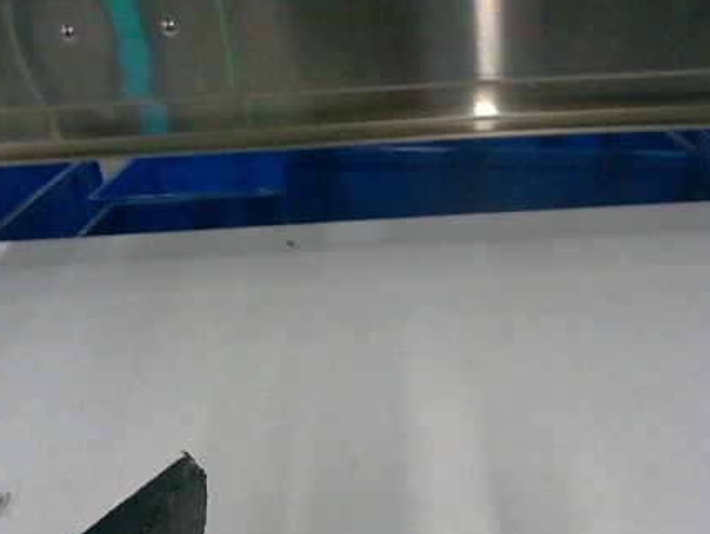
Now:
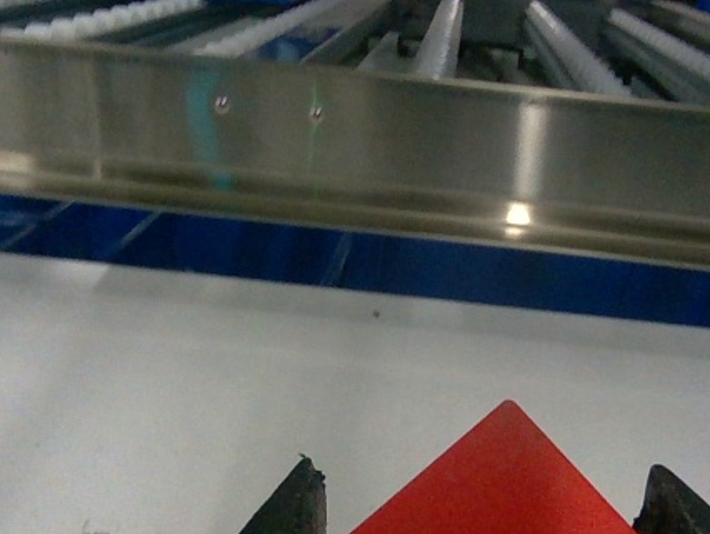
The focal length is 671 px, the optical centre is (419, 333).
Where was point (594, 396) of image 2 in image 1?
[521, 285]
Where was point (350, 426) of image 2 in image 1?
[264, 352]
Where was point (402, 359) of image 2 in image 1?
[318, 281]
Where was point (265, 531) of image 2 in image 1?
on the gripper
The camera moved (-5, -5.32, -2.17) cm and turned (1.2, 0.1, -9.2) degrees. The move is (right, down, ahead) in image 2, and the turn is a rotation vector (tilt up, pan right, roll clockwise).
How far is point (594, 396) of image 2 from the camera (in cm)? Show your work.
Match in image 1: (521, 285)
Lens distortion: small
Without the rotation = (521, 285) rotated by (-1.2, -0.1, 9.2) degrees = (525, 316)
Parallax in y = 316 - 396 = -80 px
Pixels from centre = 316 - 333 = -17 px
Depth = (focal length · move down - pixels from centre · move ahead) / parallax = (671 · (-5.32) - (-17) · (-2.17)) / (-80) = (-3569.72 - 36.89) / (-80) = -3606.61 / (-80) = 45.1 cm
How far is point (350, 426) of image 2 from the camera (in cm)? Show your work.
Match in image 1: (264, 352)
Lens distortion: small
Without the rotation = (264, 352) rotated by (-1.2, -0.1, 9.2) degrees = (261, 341)
Parallax in x = 261 - 350 = -89 px
Pixels from centre = 261 - 419 = -158 px
Depth = (focal length · move right - pixels from centre · move ahead) / parallax = (671 · (-5) - (-158) · (-2.17)) / (-89) = (-3355 - 342.86) / (-89) = -3697.86 / (-89) = 41.5 cm
